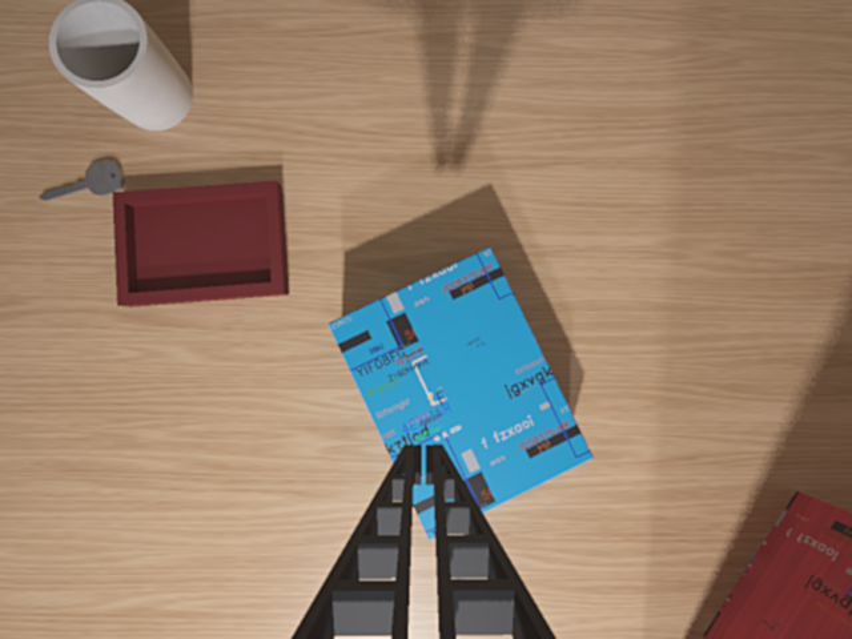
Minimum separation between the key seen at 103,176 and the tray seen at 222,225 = 0.6 centimetres
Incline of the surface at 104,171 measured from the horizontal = 1°
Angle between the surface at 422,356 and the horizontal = 0°
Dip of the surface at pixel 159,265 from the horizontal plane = 0°
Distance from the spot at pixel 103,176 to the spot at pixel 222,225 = 8.0 centimetres
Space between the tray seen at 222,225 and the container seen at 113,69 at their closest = 4.1 centimetres
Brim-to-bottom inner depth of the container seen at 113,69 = 4.4 centimetres
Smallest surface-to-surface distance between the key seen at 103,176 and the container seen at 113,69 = 2.7 centimetres
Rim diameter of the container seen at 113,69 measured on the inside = 4.3 centimetres
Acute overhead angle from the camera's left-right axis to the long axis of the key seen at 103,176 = 18°
